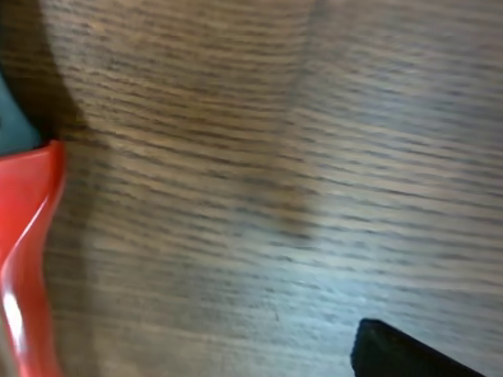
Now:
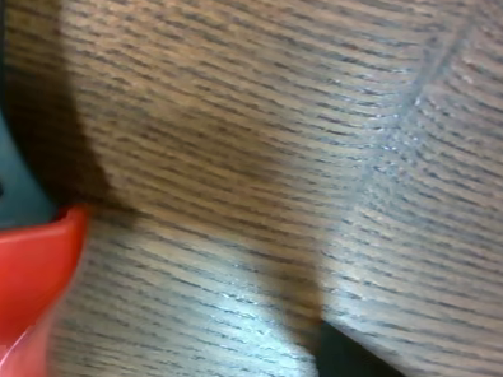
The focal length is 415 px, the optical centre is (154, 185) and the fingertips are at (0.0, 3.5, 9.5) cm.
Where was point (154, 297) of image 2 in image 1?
[140, 210]
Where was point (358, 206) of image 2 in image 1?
[296, 107]
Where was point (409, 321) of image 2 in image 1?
[366, 212]
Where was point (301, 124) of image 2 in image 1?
[232, 41]
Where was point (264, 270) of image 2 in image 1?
[228, 175]
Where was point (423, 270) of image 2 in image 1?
[367, 161]
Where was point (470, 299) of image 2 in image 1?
[413, 184]
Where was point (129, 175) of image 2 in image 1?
[102, 103]
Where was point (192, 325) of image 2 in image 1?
[177, 233]
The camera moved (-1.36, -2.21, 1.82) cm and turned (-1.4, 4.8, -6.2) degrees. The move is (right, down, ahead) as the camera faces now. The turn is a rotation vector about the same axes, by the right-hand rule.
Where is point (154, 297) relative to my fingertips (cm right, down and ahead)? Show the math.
Same point in image 1: (140, 210)
Lens distortion: small
With the camera's turn undone = (140, 210) rotated by (1.4, -4.8, 6.2) degrees = (103, 196)
Shift in y = 196 − 297 = -101 px
Pixels from centre = 196 − 185 = 11 px
Depth = (focal length × move down − pixels from centre × move ahead) ÷ shift = (415 × (-2.21) − 11 × 1.82) ÷ (-101) = (-917.15 − 20.02) ÷ (-101) = -937.17 ÷ (-101) = 9.3 cm
Right of the camera = (x − centre x) × depth ÷ focal length = (154 − 154) × 9.3 ÷ 415 = 0.0 cm
Down from the camera = (y − centre y) × depth ÷ focal length = (297 − 185) × 9.3 ÷ 415 = 2.5 cm
Offset = (right, down, depth) − fingertips = (0.0, 2.5, 9.3) − (0.0, 3.5, 9.5) = (0.0, -1.0, -0.2) cm
Would closing now pinch that exact spot? yes
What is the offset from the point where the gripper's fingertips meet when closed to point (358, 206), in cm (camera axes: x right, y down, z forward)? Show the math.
Same point in image 1: (296, 107)
Lens distortion: small
With the camera's turn undone = (296, 107) rotated by (1.4, -4.8, 6.2) degrees = (267, 112)
Shift in y = 112 − 206 = -94 px
Pixels from centre = 112 − 185 = -73 px
Depth = (focal length × move down − pixels from centre × move ahead) ÷ shift = (415 × (-2.21) − (-73) × 1.82) ÷ (-94) = (-917.15 − (-132.86)) ÷ (-94) = -784.29 ÷ (-94) = 8.3 cm
Right of the camera = (x − centre x) × depth ÷ focal length = (358 − 154) × 8.3 ÷ 415 = 4.1 cm
Down from the camera = (y − centre y) × depth ÷ focal length = (206 − 185) × 8.3 ÷ 415 = 0.4 cm
Offset = (right, down, depth) − fingertips = (4.1, 0.4, 8.3) − (0.0, 3.5, 9.5) = (4.1, -3.1, -1.2) cm
Would closing now pinch that exact spot? no
